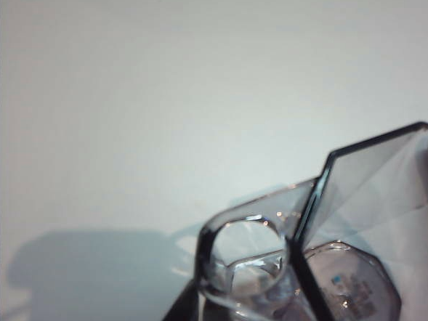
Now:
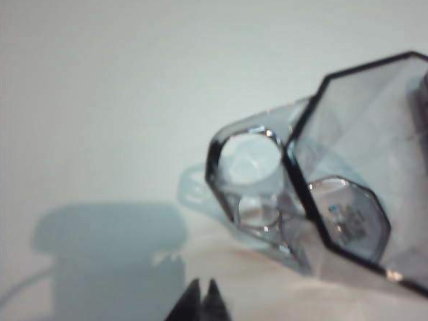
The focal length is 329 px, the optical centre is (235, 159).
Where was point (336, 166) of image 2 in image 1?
[336, 229]
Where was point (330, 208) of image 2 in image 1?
[333, 280]
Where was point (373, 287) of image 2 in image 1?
out of view
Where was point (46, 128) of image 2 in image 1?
[26, 172]
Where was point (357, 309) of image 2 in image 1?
out of view
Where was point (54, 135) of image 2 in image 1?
[34, 180]
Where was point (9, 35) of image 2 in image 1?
out of view
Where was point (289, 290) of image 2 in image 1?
out of view
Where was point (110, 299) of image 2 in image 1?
out of view
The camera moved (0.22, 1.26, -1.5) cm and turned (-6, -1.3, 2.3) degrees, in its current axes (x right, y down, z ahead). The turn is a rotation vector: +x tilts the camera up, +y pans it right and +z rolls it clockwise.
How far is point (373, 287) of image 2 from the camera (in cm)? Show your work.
In image 1: out of view, so can't triangulate
Depth by eye ≈ 18.2 cm
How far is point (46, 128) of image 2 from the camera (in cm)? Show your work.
In image 1: (26, 172)
Lens distortion: small
With the camera's turn undone = (26, 172) rotated by (6, 1.3, -2.3) degrees = (36, 146)
Parallax in y = 146 - 128 = 18 px
Pixels from centre = 146 - 159 = -13 px
Depth = (focal length × move down - pixels from centre × move ahead) / parallax = (329 × 1.26 - (-13) × (-1.5)) / 18 = (414.54 - 19.5) / 18 = 395.04 / 18 = 21.9 cm
